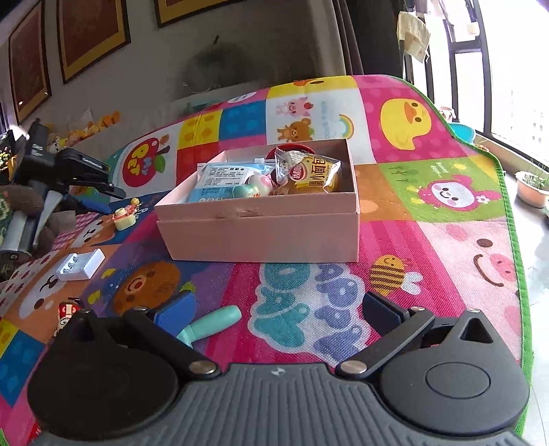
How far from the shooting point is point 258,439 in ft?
0.109

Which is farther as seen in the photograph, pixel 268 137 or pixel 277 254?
pixel 268 137

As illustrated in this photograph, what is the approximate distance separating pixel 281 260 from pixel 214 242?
66 millimetres

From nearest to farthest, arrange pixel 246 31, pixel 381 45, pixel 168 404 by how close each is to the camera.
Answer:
pixel 168 404 → pixel 381 45 → pixel 246 31

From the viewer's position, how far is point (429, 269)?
0.638 ft

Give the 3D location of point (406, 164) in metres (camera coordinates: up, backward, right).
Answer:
(0.119, -0.397, 0.225)

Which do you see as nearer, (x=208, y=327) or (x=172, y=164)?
(x=208, y=327)

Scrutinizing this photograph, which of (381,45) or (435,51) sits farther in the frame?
(435,51)

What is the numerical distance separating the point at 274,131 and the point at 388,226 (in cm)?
30.7

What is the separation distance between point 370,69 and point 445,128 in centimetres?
56.2

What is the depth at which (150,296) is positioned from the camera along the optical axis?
223mm

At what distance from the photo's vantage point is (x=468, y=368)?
0.044 metres

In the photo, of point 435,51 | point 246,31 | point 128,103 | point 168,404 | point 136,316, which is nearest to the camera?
point 168,404

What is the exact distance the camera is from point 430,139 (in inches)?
16.65

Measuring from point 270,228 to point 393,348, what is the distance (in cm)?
16.3

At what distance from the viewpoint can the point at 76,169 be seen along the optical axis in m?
0.236

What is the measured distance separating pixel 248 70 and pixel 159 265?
46.03 inches

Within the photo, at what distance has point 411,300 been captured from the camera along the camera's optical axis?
17.2 centimetres

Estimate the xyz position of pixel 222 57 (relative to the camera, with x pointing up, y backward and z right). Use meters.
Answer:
(0.879, -1.039, -0.280)

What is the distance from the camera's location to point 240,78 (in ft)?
3.509

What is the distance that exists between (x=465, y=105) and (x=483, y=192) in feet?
9.440

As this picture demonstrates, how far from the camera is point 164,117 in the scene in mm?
1075

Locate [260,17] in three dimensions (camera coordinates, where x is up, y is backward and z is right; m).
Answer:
(1.100, -0.959, -0.089)
